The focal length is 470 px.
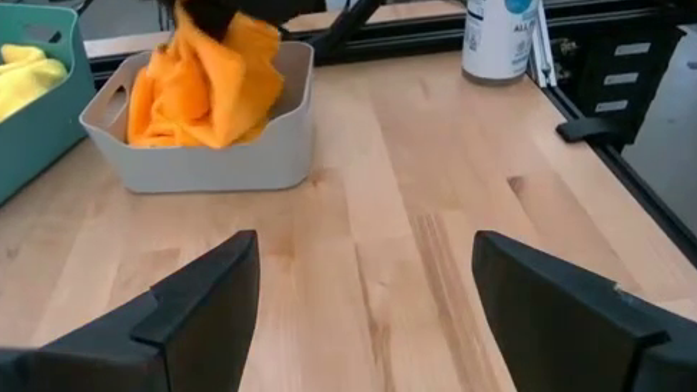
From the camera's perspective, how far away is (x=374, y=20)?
670mm

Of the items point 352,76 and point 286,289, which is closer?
point 286,289

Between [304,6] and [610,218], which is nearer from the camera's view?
[304,6]

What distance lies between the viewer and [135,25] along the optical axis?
8.799ft

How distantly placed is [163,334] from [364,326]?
26.4 cm

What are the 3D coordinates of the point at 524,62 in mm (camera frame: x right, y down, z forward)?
(194, -148, 514)

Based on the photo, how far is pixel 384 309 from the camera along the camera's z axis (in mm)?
322

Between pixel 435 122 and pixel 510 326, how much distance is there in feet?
1.338

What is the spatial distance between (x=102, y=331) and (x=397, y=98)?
48.4cm

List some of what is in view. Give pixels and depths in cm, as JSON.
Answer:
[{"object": "orange towel", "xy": [206, 85], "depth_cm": 36.3}, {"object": "grey basket", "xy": [209, 163], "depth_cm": 39.2}]

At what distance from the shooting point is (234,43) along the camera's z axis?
1.166 feet

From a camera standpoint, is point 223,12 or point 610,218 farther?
point 610,218

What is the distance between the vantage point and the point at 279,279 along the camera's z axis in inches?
13.59

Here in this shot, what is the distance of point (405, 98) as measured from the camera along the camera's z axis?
519mm

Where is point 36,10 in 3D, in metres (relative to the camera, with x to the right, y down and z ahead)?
(-0.346, -0.205, 0.487)

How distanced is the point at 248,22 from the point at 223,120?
8.1 centimetres

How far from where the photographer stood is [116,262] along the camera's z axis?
365mm

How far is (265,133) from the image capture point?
0.372 m
